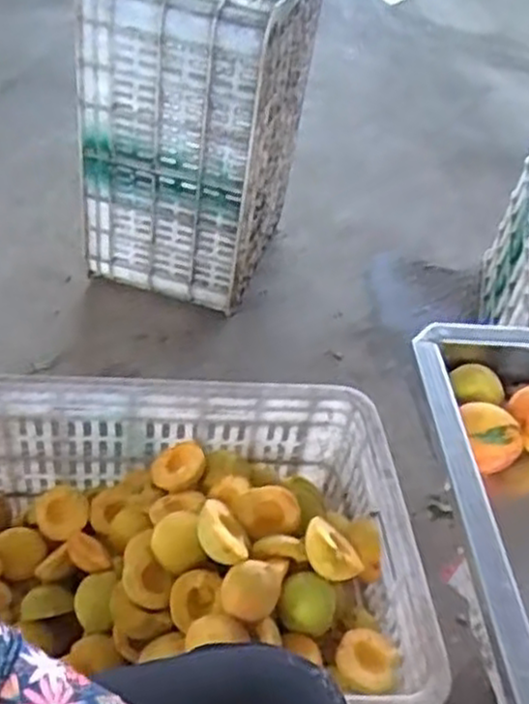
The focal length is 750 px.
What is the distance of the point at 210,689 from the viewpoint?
44.9cm

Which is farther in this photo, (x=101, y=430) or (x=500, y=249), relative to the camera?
(x=500, y=249)

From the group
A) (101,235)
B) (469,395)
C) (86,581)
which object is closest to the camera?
(469,395)

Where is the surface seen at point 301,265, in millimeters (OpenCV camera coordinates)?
(70, -167, 1450)

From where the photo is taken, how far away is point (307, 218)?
5.004 feet

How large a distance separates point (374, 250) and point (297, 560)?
87.9 cm

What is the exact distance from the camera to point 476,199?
74.95 inches

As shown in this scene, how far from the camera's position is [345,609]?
2.356 ft

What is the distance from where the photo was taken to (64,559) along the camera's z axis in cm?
79.0

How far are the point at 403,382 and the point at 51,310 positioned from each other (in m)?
0.620

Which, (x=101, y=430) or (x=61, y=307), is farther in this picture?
(x=61, y=307)

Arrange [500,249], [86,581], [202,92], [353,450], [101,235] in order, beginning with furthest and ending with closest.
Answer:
[500,249] > [101,235] > [202,92] > [353,450] > [86,581]

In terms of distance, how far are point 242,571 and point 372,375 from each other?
2.111 ft

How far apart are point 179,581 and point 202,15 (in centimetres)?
71.5

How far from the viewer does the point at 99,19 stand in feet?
3.295

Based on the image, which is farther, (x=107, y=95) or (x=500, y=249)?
(x=500, y=249)

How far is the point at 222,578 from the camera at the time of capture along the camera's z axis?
71.5cm

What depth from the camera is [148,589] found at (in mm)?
716

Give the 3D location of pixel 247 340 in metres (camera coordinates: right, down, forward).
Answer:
(-0.031, -0.019, 1.301)

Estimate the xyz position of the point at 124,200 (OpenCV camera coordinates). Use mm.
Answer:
(-221, -239, 1173)

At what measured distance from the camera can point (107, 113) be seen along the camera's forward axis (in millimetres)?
1086

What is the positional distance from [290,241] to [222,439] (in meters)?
0.699

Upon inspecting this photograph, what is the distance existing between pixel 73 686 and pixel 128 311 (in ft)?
3.252
